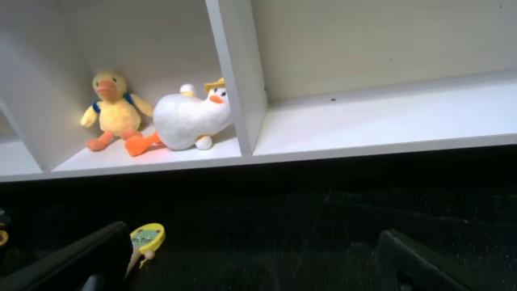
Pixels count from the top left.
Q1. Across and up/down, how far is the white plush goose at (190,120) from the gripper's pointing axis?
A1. 91 millimetres left, then 57 millimetres down.

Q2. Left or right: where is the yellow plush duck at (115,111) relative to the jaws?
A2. Left.

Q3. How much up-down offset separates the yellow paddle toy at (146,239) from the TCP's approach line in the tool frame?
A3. 187 millimetres down.

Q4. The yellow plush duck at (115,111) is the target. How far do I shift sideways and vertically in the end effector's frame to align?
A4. 241 millimetres left, then 81 millimetres down.

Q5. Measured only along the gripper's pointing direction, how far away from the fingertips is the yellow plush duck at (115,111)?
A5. 336 millimetres.

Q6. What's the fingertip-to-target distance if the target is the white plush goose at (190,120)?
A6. 264 millimetres.

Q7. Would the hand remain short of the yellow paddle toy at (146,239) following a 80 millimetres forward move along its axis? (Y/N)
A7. Y.

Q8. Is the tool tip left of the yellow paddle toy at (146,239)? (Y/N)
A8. N.

